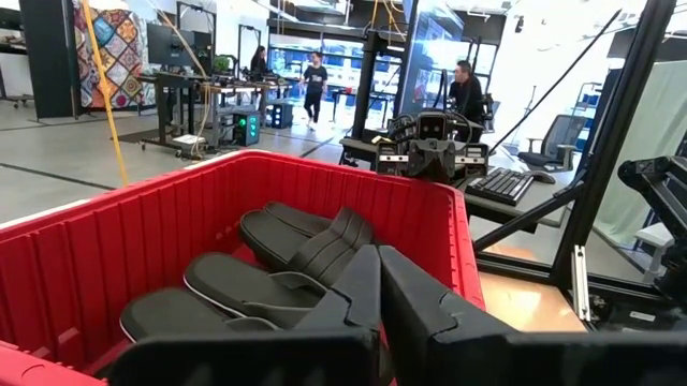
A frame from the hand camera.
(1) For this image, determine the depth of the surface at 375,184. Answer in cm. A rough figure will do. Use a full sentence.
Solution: The camera depth at the surface at 375,184 is 67 cm.
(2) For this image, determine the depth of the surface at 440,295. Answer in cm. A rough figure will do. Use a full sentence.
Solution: The camera depth at the surface at 440,295 is 7 cm.
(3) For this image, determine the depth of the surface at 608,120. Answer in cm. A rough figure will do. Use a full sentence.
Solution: The camera depth at the surface at 608,120 is 67 cm.
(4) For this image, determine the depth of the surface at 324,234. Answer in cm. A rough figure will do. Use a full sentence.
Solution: The camera depth at the surface at 324,234 is 58 cm.
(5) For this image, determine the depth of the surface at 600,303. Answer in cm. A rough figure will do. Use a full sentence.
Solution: The camera depth at the surface at 600,303 is 76 cm.
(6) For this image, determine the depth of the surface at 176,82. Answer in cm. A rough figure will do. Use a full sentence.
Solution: The camera depth at the surface at 176,82 is 418 cm.
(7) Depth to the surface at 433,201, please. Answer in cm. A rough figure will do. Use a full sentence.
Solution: The distance from the camera to the surface at 433,201 is 64 cm.
